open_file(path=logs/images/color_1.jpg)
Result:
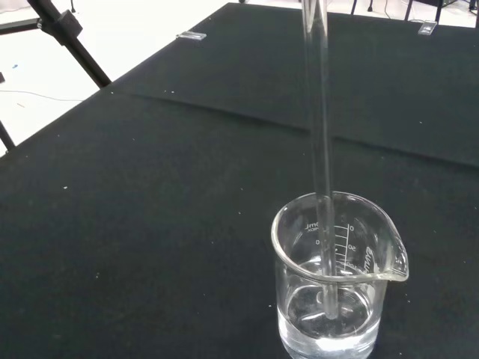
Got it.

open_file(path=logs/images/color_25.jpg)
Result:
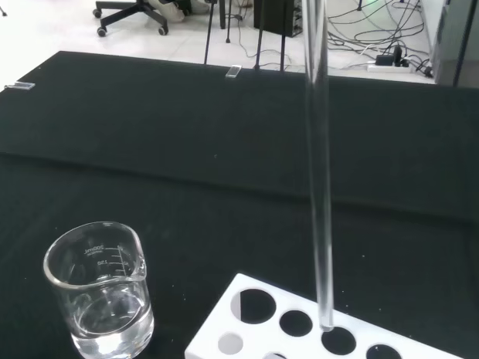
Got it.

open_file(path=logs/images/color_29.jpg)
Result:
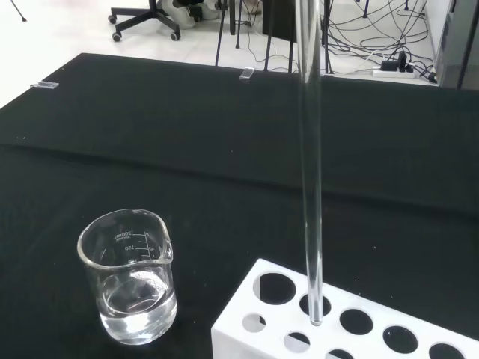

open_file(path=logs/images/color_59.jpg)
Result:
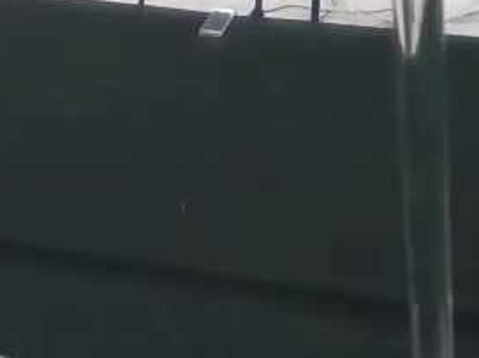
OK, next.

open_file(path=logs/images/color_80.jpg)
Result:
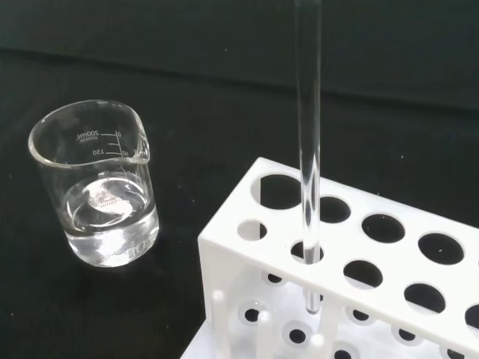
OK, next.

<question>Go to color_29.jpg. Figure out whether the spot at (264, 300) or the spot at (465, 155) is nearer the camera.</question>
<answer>The spot at (264, 300).</answer>
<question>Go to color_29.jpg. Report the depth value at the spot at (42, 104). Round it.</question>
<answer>About 75 centimeters.</answer>
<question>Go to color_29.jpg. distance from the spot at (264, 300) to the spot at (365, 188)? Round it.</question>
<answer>About 26 centimeters.</answer>
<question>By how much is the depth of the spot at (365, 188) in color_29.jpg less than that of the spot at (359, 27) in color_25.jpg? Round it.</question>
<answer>251 centimeters.</answer>
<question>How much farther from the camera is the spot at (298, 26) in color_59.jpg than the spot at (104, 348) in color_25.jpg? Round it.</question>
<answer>48 centimeters.</answer>
